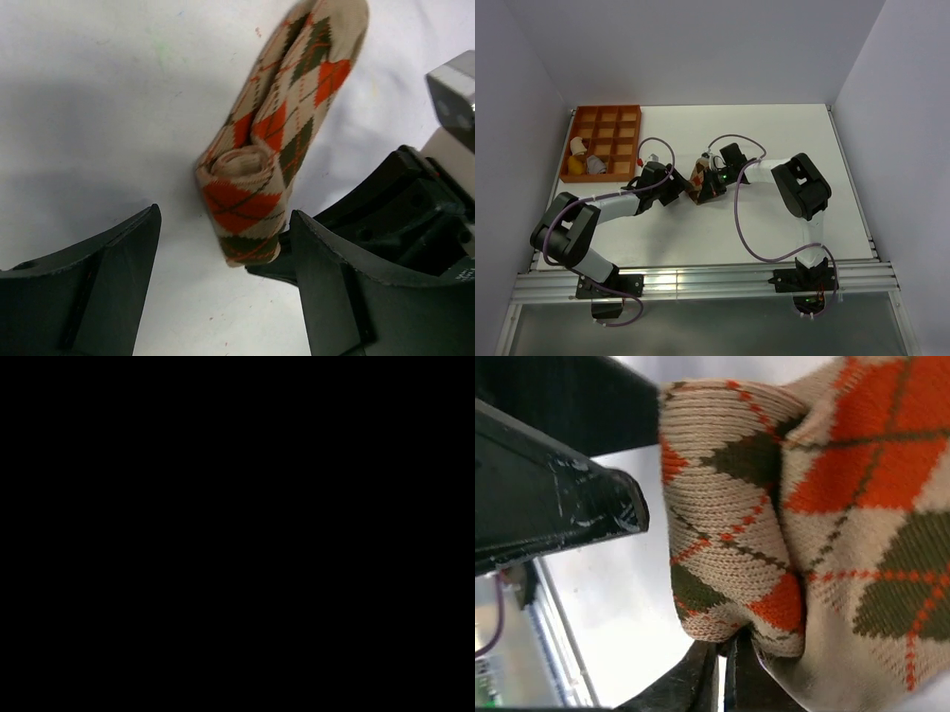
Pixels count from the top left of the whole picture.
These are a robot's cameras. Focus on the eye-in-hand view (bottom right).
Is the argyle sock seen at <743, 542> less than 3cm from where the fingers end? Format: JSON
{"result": false}
